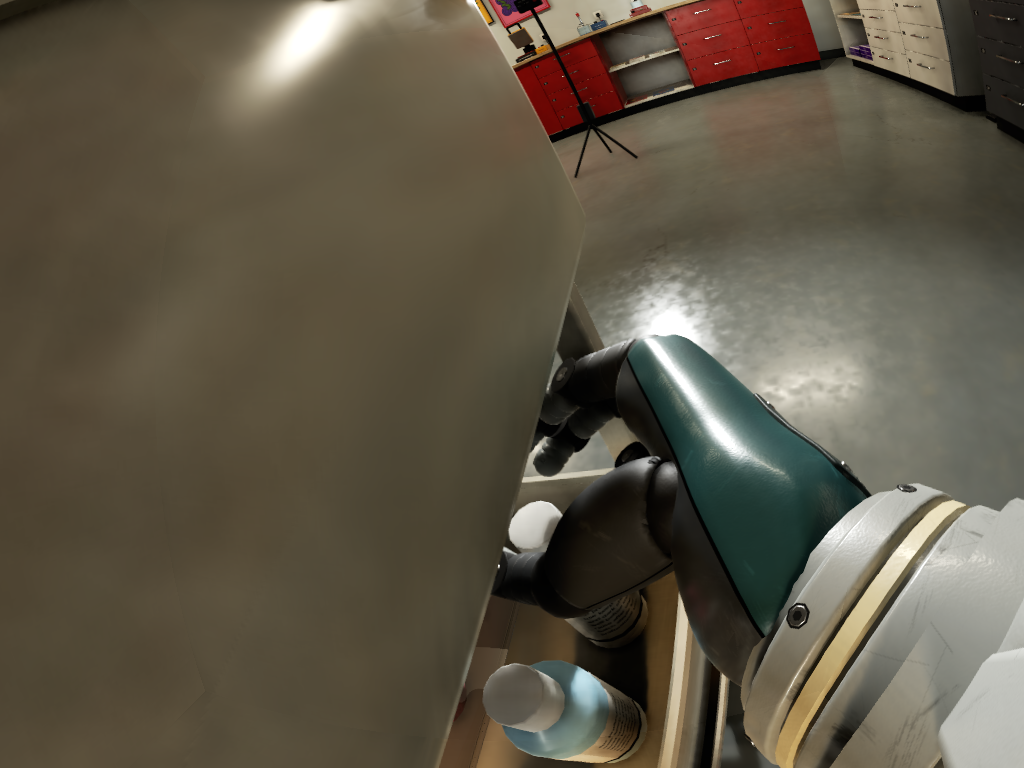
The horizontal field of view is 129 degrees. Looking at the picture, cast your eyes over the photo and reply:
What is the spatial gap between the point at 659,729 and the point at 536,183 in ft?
0.95

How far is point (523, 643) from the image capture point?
29.8 cm

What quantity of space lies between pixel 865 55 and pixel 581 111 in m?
2.46

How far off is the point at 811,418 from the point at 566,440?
79.2 centimetres

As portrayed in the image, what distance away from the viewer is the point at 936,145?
1.14 metres

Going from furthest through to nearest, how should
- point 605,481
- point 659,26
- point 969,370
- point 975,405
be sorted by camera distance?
point 659,26 → point 969,370 → point 975,405 → point 605,481

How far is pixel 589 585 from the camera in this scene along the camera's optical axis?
0.10 meters

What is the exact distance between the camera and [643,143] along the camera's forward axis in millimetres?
2638

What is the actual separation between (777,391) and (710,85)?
11.991 ft

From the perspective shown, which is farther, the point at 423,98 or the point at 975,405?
the point at 975,405

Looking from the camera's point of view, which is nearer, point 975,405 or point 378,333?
point 378,333

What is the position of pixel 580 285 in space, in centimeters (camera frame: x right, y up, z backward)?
(24.2, 34.8, -156.9)

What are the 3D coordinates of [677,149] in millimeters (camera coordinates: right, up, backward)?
(955, 1353, -2264)

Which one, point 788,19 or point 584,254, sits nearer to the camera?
point 584,254

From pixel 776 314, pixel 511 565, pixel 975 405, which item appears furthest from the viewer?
pixel 776 314

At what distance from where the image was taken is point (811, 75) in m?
2.53

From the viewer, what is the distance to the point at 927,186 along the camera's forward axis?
1.01m

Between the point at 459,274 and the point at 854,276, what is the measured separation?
1298 millimetres

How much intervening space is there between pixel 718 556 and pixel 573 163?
3.33 meters

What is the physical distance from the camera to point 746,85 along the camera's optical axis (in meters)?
2.92

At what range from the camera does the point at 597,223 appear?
6.314 feet

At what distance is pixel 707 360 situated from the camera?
11.6 centimetres

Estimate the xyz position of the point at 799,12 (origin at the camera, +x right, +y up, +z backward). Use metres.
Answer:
(2.350, 3.036, -2.286)
